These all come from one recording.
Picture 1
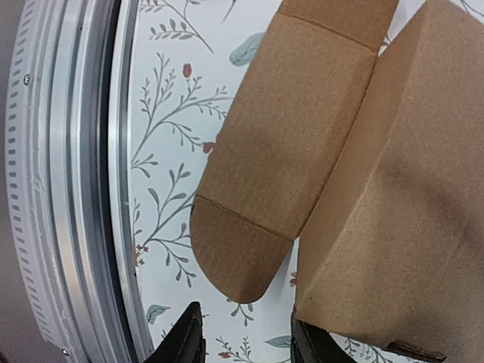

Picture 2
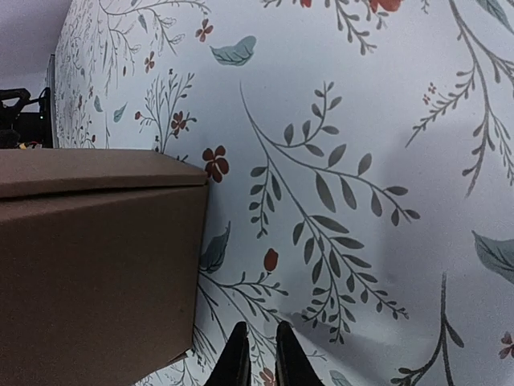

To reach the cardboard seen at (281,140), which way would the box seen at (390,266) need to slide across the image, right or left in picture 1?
Left
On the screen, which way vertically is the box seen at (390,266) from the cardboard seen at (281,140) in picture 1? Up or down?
Down
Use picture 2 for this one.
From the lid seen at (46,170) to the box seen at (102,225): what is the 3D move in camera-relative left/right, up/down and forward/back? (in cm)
Right: 2.3 cm / down: 1.8 cm / forward: 0.3 cm
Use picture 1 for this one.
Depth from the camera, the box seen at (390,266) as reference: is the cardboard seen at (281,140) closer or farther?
Farther
